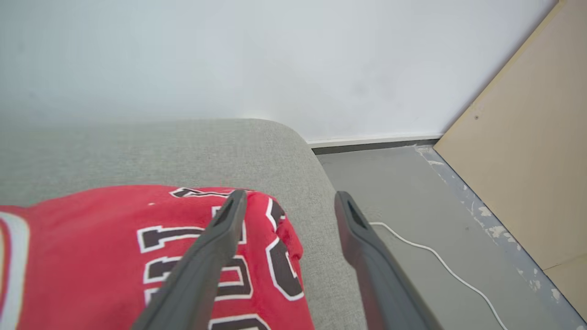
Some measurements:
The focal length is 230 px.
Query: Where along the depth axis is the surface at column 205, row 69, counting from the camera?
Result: Close to 48.5 centimeters.
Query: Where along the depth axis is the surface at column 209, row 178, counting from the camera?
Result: Close to 27.2 centimeters.
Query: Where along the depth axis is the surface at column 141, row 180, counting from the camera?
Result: Close to 25.5 centimeters.
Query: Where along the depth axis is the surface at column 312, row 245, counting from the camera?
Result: Close to 23.7 centimeters.
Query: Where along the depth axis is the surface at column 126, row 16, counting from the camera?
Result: Close to 36.7 centimeters.
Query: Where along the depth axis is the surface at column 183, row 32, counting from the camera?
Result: Close to 41.5 centimeters.
